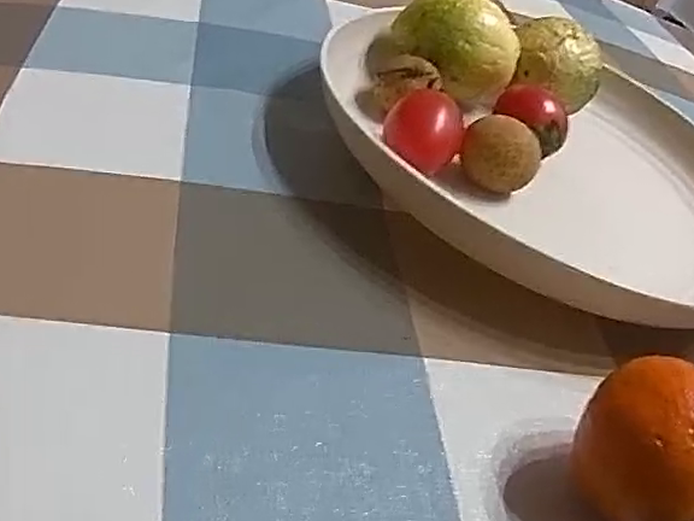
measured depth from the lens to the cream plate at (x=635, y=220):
31.1 cm
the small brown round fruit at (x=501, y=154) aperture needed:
3.2 cm
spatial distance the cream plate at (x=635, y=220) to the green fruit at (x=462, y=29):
11.7 cm
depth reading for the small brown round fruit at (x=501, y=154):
28.2 cm
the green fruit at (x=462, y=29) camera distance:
31.3 cm
